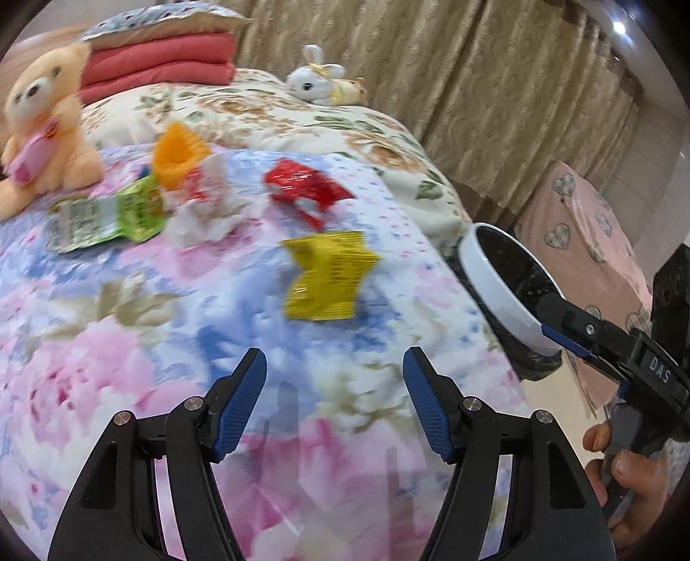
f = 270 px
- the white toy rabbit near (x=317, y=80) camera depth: 61.6 centimetres
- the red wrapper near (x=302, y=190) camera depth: 23.5 centimetres
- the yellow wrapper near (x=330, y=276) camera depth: 16.6 centimetres
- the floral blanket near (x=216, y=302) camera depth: 16.7 centimetres
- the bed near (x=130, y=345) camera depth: 12.4 centimetres
